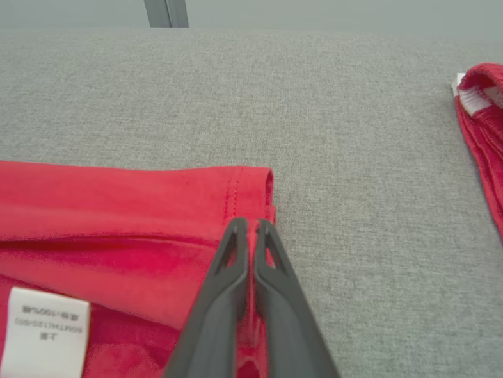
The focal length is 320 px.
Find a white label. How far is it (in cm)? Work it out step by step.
Pixel: (47, 325)
Edges: (6, 333), (87, 344)
Size in the image = √((87 - 6)² + (344 - 333)²) = 82 px
Real size ≈ 2.6 cm
Distance = focal length · real size / size in the image = 320 · 2.6 / 82 = 10.1 cm
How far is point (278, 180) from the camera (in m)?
0.17
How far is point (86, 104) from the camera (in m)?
0.21
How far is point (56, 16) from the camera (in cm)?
59.3
